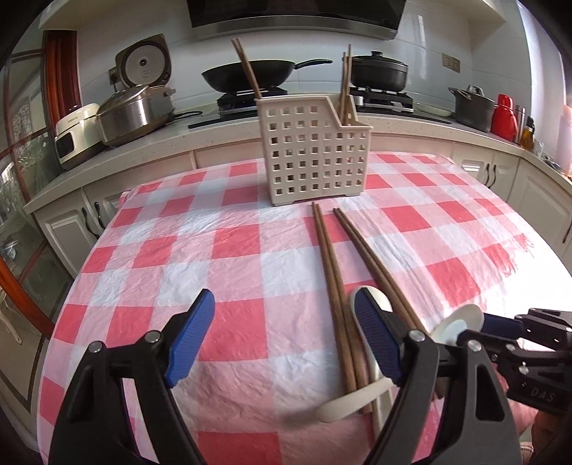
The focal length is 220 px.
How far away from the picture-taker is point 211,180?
415mm

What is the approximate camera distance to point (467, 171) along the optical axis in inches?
22.52

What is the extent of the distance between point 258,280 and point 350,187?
0.196m

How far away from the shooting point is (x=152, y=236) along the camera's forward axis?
0.282 meters

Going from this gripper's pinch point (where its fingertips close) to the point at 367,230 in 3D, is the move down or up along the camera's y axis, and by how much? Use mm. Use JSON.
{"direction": "up", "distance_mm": 41}

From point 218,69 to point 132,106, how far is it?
30.5cm

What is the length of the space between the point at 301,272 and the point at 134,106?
2.393ft

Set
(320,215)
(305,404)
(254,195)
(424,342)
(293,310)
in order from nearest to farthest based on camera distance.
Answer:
1. (424,342)
2. (305,404)
3. (293,310)
4. (320,215)
5. (254,195)

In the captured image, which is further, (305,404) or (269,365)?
(269,365)

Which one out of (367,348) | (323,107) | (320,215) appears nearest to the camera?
(367,348)

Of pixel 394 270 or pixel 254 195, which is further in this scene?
pixel 254 195

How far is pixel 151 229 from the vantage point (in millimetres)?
296

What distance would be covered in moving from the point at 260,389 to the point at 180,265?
0.163 m

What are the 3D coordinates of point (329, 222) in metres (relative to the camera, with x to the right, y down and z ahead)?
(0.056, -0.016, 0.274)

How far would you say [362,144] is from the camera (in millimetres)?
270

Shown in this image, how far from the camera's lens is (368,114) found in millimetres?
464

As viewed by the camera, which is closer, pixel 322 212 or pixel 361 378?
pixel 361 378

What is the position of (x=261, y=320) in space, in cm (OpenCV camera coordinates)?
(-2.0, 7.1, 17.4)

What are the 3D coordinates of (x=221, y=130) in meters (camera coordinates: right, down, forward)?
(-0.132, -0.218, 0.411)

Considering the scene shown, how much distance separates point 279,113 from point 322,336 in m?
0.236

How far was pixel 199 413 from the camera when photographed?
110 millimetres

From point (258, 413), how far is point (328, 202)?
0.271 meters

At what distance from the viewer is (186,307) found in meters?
0.185

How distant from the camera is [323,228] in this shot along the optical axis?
0.258m

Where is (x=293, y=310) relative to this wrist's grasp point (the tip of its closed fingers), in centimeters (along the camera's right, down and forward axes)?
(0.7, 2.9, 5.0)

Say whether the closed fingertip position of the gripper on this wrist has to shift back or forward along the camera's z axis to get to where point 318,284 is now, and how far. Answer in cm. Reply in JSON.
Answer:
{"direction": "forward", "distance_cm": 6.9}

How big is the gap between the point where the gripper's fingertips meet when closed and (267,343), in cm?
5.8
